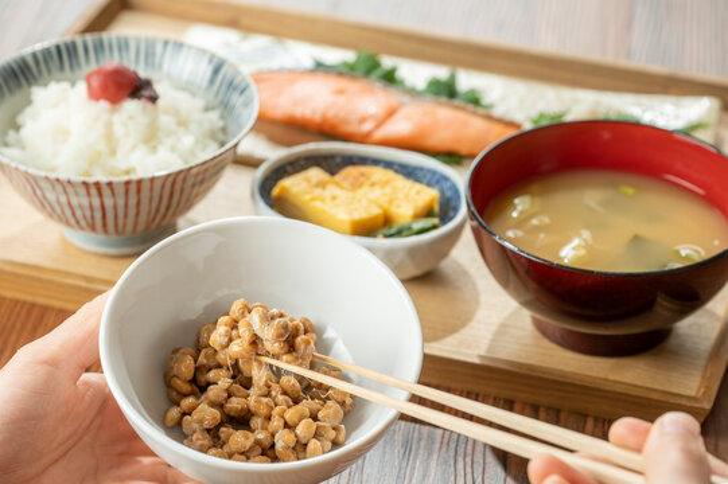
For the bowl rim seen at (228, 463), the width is 4.5 inches.
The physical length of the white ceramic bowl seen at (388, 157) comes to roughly 3.9 inches.
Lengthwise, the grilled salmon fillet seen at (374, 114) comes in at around 5.6 inches.
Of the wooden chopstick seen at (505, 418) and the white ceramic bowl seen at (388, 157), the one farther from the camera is the white ceramic bowl.
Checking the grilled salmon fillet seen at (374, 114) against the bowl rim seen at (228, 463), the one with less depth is the bowl rim.
